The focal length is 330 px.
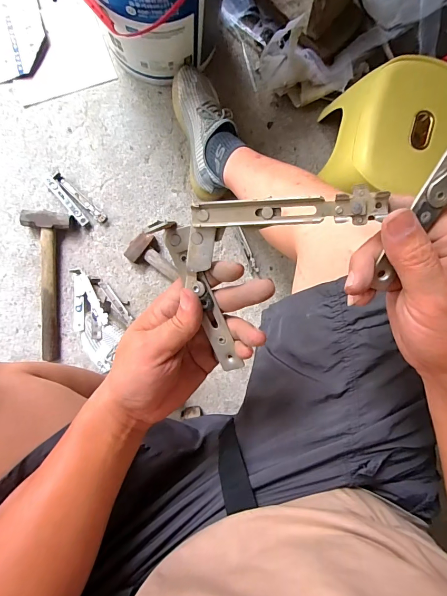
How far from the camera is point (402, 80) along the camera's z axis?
62.5 centimetres

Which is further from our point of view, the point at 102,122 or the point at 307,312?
the point at 102,122

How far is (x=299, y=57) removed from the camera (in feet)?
2.47

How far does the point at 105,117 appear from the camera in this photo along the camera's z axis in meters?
0.80

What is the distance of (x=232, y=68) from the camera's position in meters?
0.82

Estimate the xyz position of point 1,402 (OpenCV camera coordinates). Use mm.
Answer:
(-218, 102, 327)

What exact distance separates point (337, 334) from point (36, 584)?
0.36m

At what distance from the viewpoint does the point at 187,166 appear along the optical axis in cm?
81.5

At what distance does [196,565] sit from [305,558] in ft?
0.32

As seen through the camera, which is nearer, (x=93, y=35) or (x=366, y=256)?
(x=366, y=256)

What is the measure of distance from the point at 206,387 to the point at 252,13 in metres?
0.92

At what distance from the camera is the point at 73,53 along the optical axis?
79.4 cm

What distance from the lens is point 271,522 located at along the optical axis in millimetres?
318

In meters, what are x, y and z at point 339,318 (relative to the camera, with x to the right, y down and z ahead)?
(0.137, 0.024, 0.396)

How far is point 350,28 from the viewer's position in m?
0.77

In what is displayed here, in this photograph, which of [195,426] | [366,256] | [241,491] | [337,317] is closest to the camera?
[366,256]

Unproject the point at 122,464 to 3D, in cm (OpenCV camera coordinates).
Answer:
(-9.3, 15.2, 30.4)

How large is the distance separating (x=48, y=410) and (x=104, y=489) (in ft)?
0.39

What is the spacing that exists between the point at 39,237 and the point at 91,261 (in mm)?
122

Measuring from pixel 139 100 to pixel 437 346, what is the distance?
0.85 metres

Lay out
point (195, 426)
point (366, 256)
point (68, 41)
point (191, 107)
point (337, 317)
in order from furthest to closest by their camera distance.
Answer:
point (68, 41) > point (191, 107) > point (195, 426) > point (337, 317) > point (366, 256)

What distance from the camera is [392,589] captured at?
0.23 m

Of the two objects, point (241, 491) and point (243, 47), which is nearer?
point (241, 491)
